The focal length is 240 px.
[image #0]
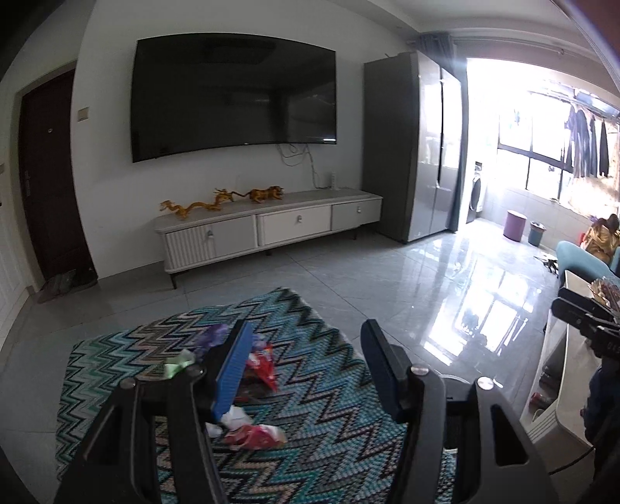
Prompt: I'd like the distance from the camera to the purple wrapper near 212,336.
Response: 0.33 m

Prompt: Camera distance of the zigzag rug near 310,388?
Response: 0.33 m

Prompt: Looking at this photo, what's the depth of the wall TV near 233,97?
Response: 1.27 m

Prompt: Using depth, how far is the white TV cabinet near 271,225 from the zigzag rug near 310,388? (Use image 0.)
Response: 1.36 m

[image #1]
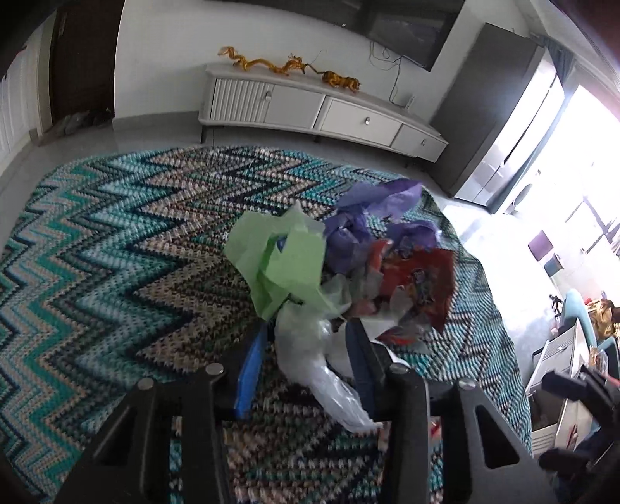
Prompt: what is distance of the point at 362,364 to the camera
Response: 0.09 m

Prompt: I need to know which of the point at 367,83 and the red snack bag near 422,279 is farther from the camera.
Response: the point at 367,83

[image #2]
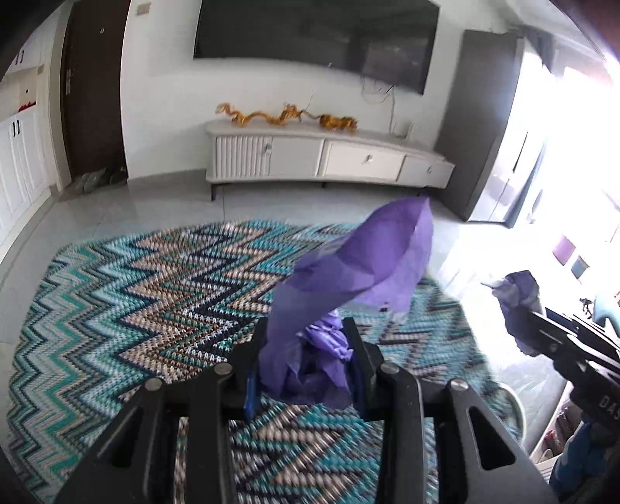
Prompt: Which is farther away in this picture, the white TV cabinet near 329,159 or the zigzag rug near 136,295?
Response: the white TV cabinet

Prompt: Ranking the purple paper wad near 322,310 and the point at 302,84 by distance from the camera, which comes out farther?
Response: the point at 302,84

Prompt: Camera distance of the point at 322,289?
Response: 0.07 m

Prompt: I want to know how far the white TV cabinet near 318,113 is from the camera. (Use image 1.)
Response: 1.16 m

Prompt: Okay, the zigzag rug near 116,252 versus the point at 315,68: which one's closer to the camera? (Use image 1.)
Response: the zigzag rug near 116,252

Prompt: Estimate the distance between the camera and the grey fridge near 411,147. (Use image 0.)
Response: 1.66 m

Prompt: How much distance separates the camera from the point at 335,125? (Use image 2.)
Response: 1.31 m

